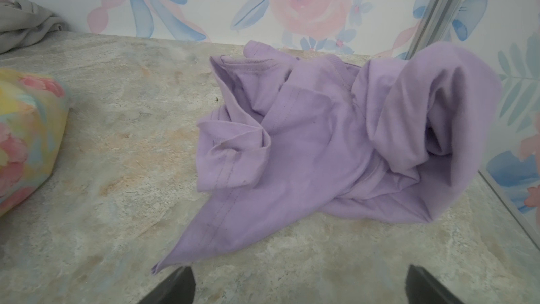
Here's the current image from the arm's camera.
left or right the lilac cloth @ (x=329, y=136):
right
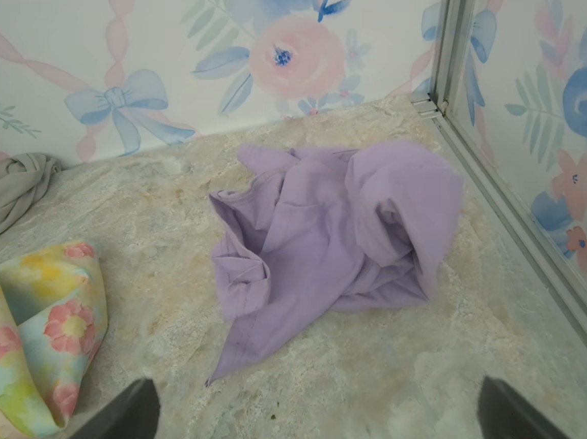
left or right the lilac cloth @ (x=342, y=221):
right
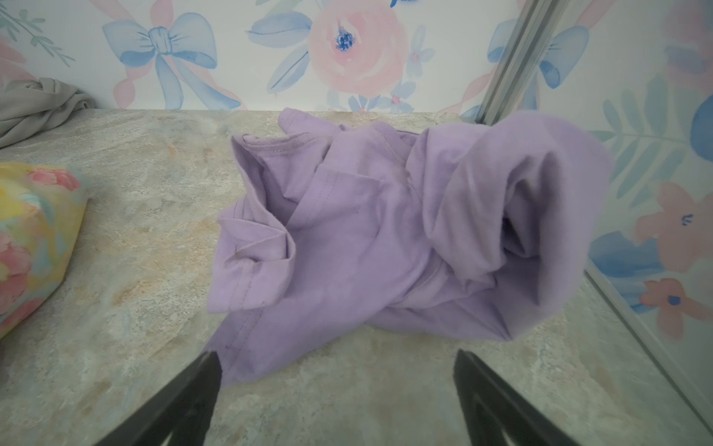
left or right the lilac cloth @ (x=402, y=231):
right
